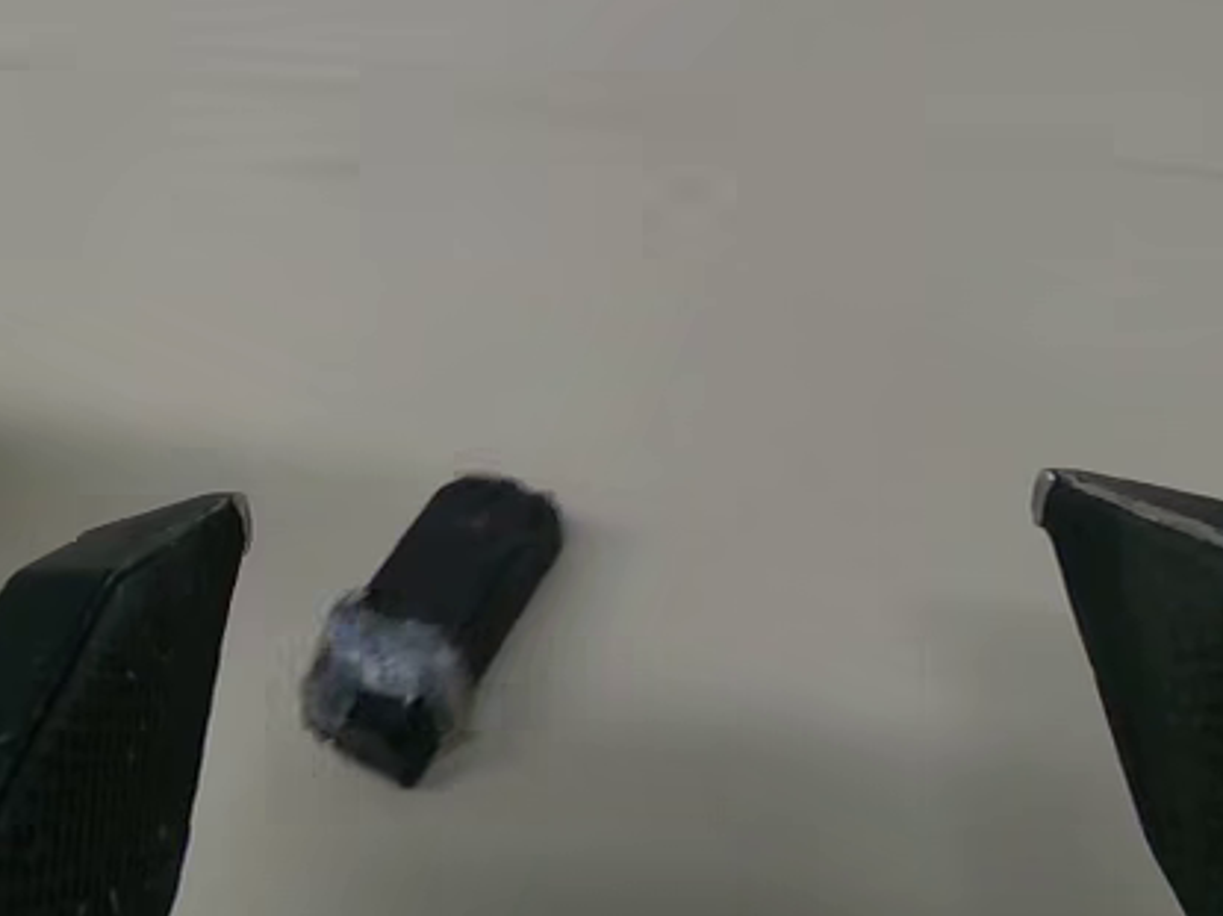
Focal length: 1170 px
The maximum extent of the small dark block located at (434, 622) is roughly 4cm.
